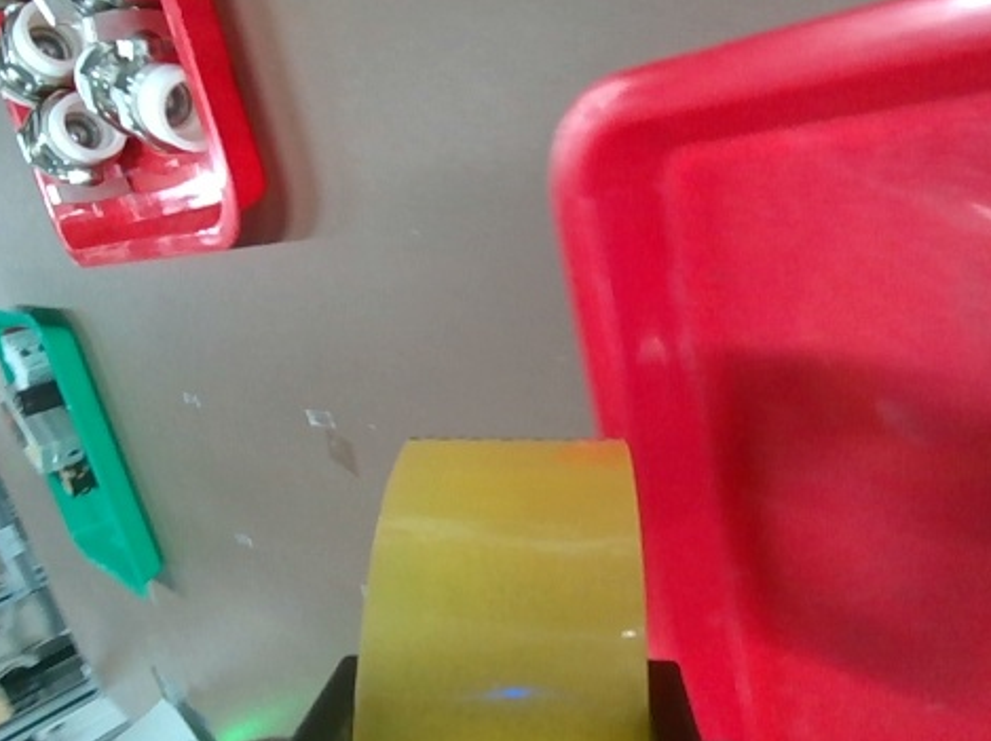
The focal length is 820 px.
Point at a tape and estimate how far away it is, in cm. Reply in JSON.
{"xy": [501, 720], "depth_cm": 13.5}
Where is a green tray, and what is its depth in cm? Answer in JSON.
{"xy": [121, 541], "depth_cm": 88.8}
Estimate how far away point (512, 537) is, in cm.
15.1
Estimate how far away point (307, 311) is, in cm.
46.9
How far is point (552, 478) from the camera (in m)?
0.16
